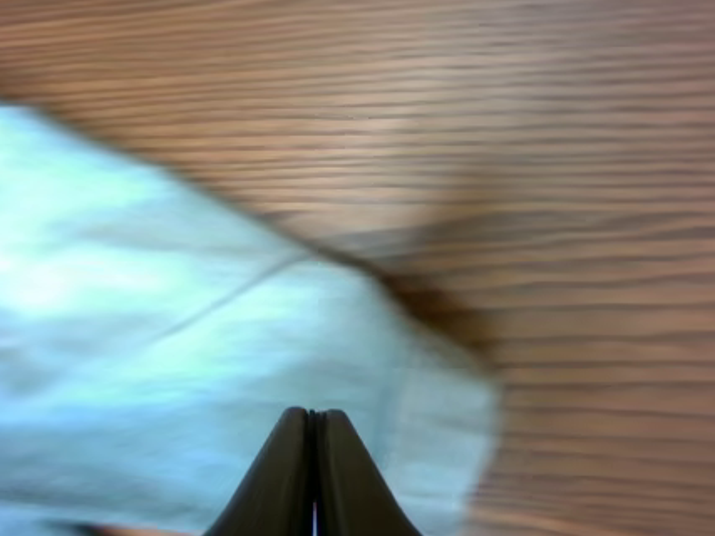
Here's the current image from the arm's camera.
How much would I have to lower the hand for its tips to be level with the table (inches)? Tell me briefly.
The drop is 4.9 inches.
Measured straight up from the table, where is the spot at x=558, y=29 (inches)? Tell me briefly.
Its height is 0.0 inches.
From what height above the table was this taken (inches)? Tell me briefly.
The camera is at 8.3 inches.
